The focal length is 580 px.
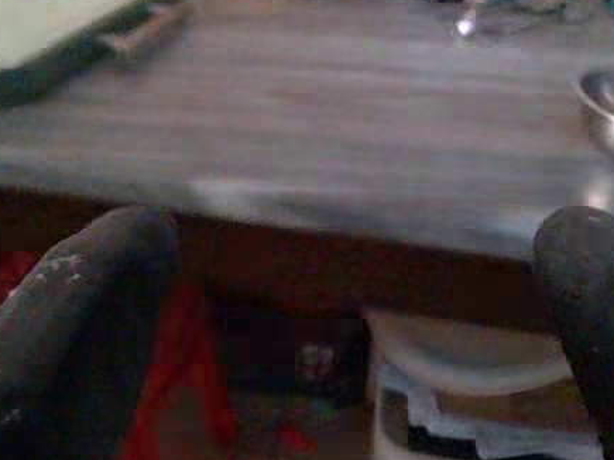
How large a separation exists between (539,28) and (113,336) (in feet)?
1.979

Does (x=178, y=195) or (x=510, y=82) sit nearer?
(x=178, y=195)

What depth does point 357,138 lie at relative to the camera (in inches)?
12.33

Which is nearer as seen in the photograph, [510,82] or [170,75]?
[170,75]

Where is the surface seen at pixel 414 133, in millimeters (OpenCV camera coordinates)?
(62, -56, 327)

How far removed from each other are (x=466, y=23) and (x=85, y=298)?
1.819 ft

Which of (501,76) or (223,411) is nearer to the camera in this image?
(501,76)

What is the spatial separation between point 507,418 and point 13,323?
72.5 centimetres

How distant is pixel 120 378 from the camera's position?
0.251 feet

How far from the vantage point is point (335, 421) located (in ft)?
3.095

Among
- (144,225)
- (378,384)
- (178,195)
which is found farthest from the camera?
(378,384)

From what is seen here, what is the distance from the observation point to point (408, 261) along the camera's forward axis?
275 millimetres

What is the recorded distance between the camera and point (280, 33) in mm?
456

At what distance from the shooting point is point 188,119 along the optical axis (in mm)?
307

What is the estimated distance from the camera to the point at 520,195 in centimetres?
28.7

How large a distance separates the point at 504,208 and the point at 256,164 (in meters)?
0.122

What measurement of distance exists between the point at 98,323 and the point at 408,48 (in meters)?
0.434

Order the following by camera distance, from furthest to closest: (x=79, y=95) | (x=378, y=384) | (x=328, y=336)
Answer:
(x=328, y=336) → (x=378, y=384) → (x=79, y=95)

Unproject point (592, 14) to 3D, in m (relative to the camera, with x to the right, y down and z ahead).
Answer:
(0.320, -0.241, 0.623)

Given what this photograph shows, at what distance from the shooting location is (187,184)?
0.266 metres

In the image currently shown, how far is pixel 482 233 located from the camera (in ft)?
0.869

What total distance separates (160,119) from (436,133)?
155 mm

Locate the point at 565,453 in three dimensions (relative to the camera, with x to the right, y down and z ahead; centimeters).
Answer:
(30.4, 26.3, 67.6)
